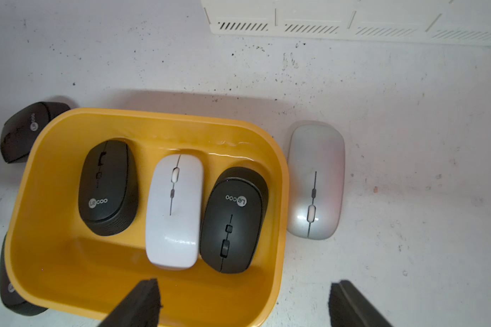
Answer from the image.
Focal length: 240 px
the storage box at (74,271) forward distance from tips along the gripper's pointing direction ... 107 mm
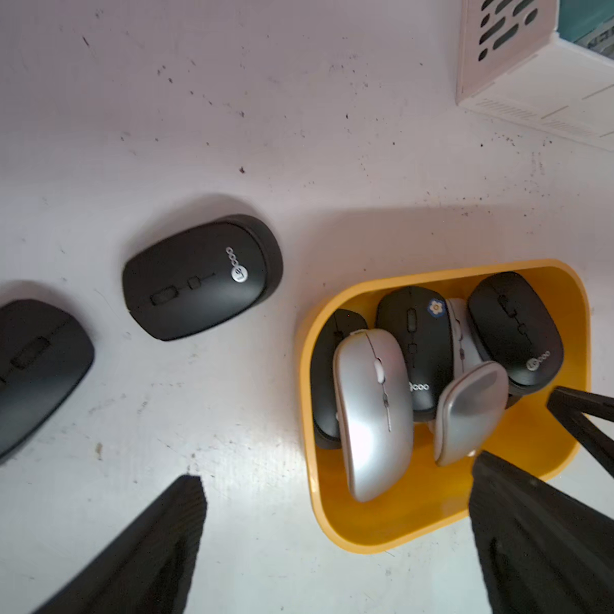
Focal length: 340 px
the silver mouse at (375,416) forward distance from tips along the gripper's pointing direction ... 103 mm
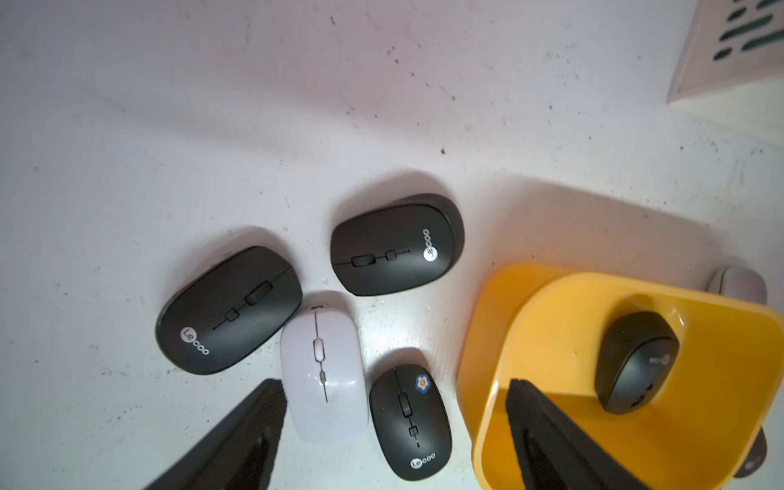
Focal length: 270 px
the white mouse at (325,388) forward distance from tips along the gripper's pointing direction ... 69 mm
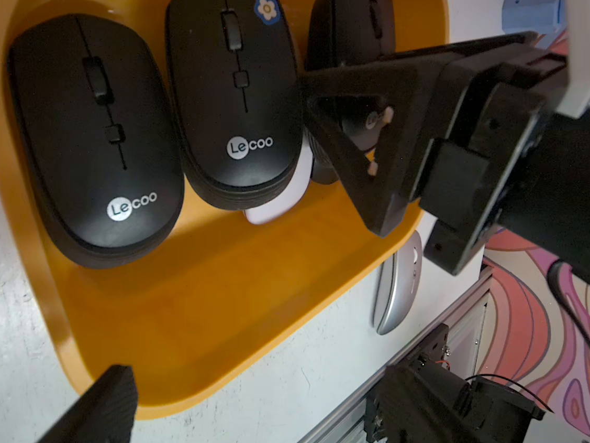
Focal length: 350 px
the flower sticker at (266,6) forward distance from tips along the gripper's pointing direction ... 108 mm
